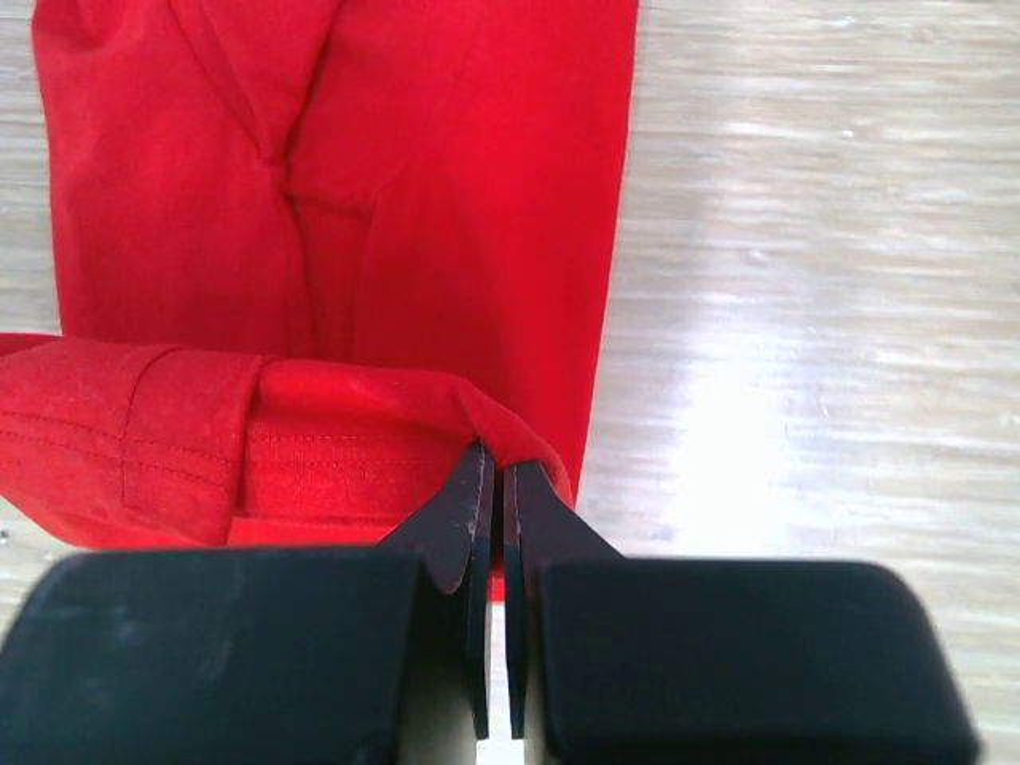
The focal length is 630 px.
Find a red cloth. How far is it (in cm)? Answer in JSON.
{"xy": [370, 187], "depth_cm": 25.4}
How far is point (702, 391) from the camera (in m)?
0.267
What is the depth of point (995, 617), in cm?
27.2
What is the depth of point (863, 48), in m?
0.241
